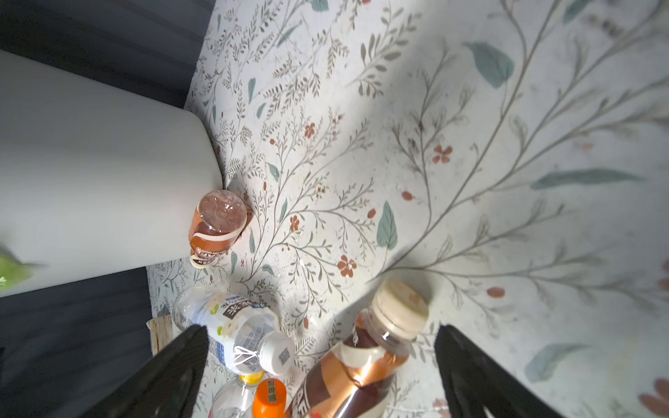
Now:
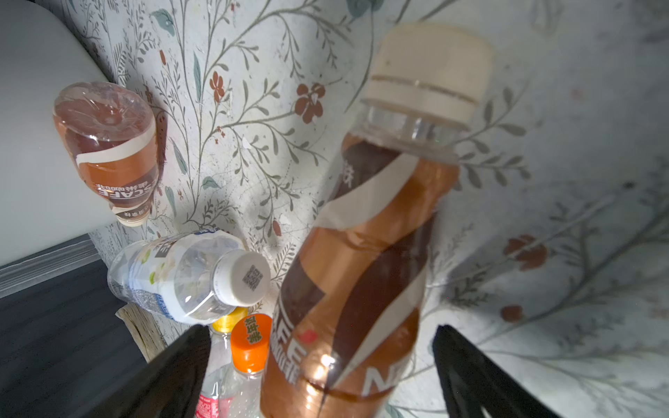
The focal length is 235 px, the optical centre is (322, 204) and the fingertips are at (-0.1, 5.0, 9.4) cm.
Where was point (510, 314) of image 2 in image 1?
out of view
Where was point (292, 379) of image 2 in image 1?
out of view
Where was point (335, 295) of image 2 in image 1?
[335, 398]
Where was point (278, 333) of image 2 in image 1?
[299, 407]
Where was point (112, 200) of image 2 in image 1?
[198, 254]
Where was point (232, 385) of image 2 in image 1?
out of view
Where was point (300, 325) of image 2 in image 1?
[314, 408]
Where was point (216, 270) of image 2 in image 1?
[264, 343]
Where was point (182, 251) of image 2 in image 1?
[244, 320]
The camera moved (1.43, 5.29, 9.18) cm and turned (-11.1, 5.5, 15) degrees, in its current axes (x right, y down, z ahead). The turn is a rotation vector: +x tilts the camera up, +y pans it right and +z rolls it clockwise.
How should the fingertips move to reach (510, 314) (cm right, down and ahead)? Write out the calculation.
In image 1: out of view, so can't triangulate
Estimated depth ≈ 9.0 cm
Right of the camera ≈ 7.2 cm
Down from the camera ≈ 4.0 cm
Offset = (right, down, depth) - fingertips = (7.2, 4.0, 9.0) - (-0.1, 5.0, 9.4) = (7.3, -1.0, -0.4) cm
Between the fingers? no
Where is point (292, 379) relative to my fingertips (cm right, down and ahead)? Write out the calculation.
In image 1: out of view, so can't triangulate
Estimated depth ≈ 8.0 cm
Right of the camera ≈ -1.0 cm
Down from the camera ≈ 5.6 cm
Offset = (right, down, depth) - fingertips = (-1.0, 5.6, 8.0) - (-0.1, 5.0, 9.4) = (-0.9, 0.6, -1.4) cm
Between the fingers? yes
